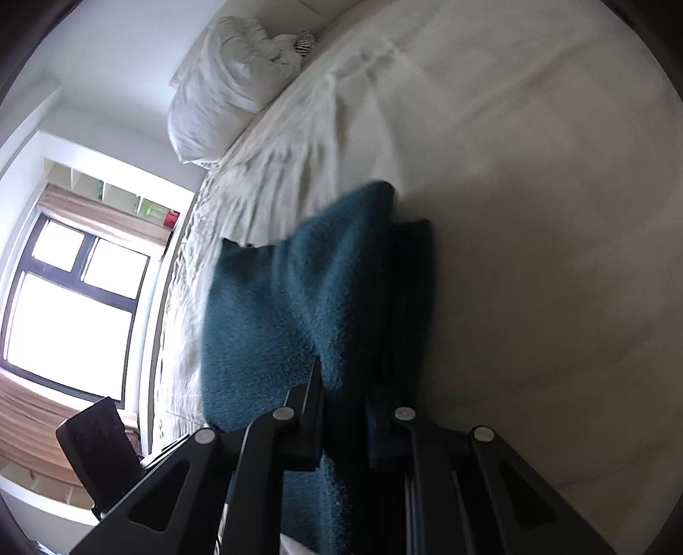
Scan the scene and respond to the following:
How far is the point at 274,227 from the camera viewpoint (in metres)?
0.330

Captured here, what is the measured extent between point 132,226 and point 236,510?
111.13 inches

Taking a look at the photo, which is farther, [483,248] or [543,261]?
[483,248]

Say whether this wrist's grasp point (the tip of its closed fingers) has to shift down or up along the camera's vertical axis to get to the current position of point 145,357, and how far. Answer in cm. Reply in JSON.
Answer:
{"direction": "down", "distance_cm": 45.0}

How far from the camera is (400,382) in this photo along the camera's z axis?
0.419 feet

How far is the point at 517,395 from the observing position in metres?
0.095

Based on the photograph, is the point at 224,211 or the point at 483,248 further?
the point at 224,211

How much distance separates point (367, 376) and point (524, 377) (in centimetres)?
7.4

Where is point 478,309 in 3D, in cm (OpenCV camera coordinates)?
(7.0, 0.7, 12.1)

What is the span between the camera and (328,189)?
0.863ft

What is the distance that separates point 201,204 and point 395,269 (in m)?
1.060

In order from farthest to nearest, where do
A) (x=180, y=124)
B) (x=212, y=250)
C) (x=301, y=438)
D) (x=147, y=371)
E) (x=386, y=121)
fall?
(x=147, y=371), (x=180, y=124), (x=212, y=250), (x=386, y=121), (x=301, y=438)

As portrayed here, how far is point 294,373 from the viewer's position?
0.440ft

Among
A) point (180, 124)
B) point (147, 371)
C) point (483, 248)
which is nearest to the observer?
point (483, 248)

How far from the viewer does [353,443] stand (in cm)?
8.6

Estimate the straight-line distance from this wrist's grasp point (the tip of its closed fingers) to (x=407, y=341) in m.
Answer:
0.035

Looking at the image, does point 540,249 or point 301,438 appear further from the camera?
point 540,249

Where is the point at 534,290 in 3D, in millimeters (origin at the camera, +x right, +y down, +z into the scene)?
(93, -3, 102)

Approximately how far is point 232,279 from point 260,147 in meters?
0.525

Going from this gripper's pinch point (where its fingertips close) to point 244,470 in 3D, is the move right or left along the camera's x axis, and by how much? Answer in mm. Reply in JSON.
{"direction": "left", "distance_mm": 24}

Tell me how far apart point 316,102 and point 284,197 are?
26.2 cm

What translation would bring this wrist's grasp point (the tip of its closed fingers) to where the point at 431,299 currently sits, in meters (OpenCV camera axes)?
(0.048, -0.035, 0.011)

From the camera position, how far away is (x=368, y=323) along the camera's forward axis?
0.106 metres

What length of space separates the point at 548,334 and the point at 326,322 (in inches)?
4.07

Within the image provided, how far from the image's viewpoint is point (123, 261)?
1958mm

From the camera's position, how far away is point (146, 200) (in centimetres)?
182.6

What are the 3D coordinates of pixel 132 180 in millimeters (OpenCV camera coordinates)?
(-1742, -961, 1491)
